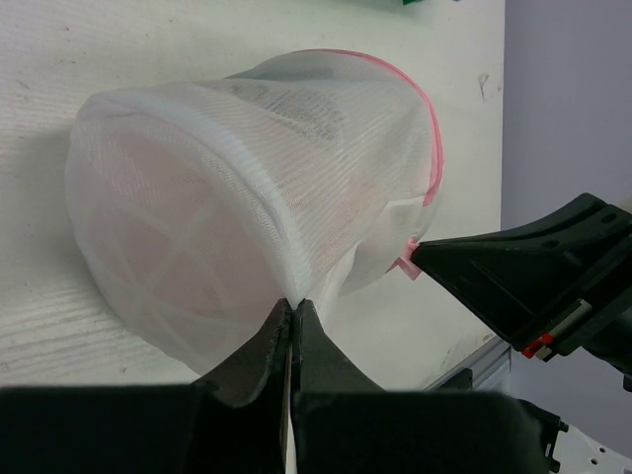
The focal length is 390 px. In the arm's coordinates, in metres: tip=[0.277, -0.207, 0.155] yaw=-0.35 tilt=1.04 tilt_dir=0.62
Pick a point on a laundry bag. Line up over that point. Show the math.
Laundry bag: pixel (277, 180)
Going straight down, the gripper lands at: (150, 267)
Error right in the image ≈ -0.010 m (measured parallel to the ground, though from here the point appears right of the landing spot)
Error up in the image ≈ 0.047 m
Image right, in the arm's axes = (cos(yaw), sin(yaw)) = (cos(-0.35), sin(-0.35)) = (0.939, -0.343)
Image up, in the arm's axes = (-sin(yaw), cos(yaw)) = (0.343, 0.939)
Move = error right × image right + error up × image up = -0.010 × (0.939, -0.343) + 0.047 × (0.343, 0.939) = (0.007, 0.048) m
Target = tip + move = (0.277, -0.207) + (0.007, 0.048) = (0.284, -0.159) m
Distance to move = √(0.007² + 0.048²) = 0.049 m
Lined up already (within 0.02 m)? 0.049 ≥ 0.02, so no
